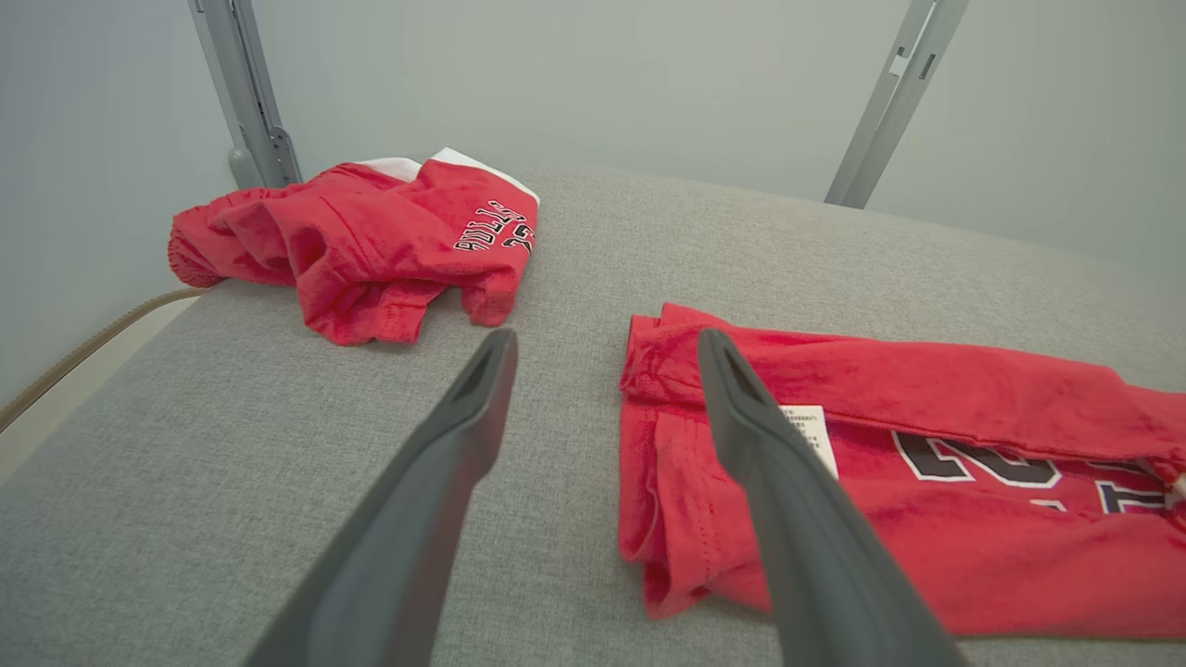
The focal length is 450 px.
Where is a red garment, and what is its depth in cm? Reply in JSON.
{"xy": [393, 230], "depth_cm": 23.8}
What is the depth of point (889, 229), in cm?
43.3
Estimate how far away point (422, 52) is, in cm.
70.0
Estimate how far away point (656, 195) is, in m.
0.424
